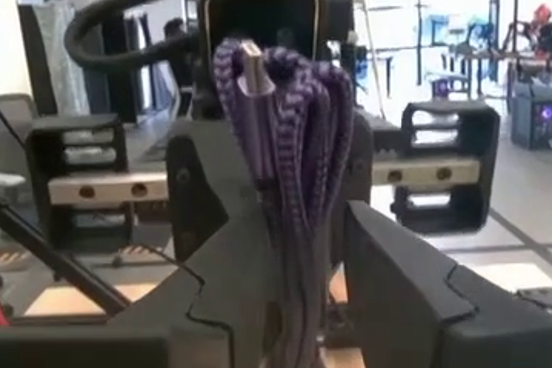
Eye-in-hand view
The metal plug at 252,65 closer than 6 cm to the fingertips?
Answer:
Yes
